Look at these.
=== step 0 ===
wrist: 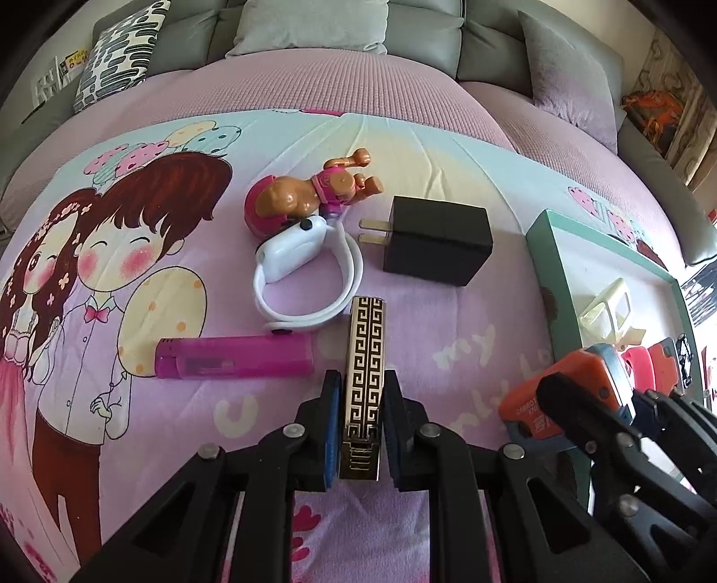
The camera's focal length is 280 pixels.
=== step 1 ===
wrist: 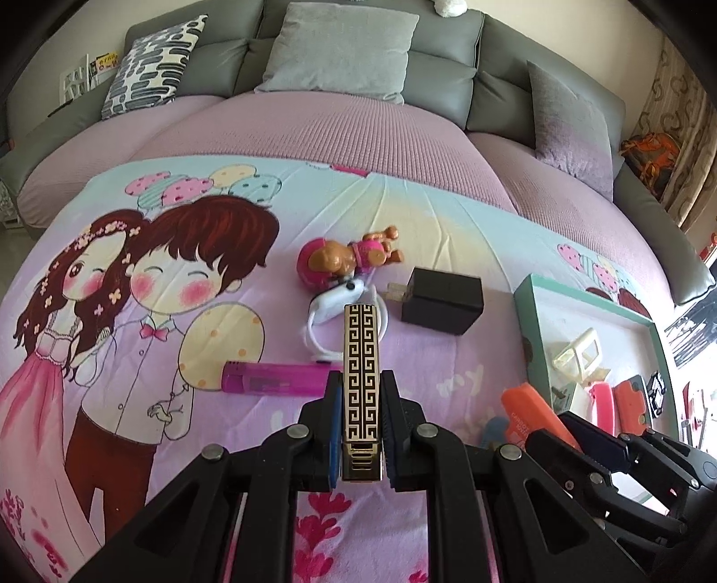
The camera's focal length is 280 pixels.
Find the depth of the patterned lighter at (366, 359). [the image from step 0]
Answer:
Approximately 11.1 centimetres
